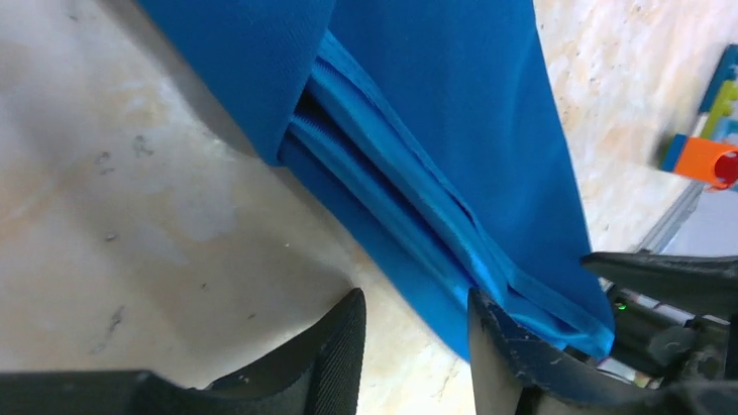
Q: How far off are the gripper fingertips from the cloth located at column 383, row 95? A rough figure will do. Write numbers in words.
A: Seven centimetres.
